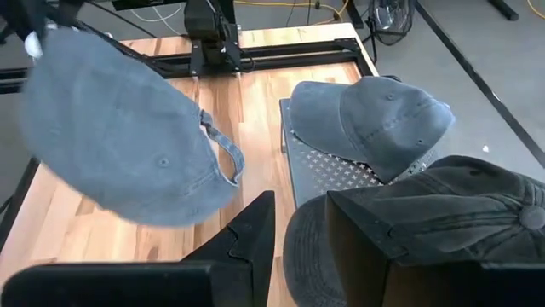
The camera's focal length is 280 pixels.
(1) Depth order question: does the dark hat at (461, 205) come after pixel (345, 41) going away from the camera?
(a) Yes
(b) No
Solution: (b)
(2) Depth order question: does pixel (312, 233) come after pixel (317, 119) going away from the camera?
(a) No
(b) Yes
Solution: (a)
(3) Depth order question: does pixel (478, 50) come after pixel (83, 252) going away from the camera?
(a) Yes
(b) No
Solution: (a)
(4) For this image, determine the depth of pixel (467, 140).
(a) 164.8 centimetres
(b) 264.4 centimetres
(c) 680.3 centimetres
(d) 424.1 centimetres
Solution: (a)
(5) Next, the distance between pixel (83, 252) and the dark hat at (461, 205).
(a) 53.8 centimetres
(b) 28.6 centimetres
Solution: (a)
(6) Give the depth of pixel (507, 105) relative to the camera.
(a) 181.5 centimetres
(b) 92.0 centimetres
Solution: (a)
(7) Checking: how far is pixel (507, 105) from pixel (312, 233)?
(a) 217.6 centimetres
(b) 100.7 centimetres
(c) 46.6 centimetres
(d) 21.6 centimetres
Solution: (a)
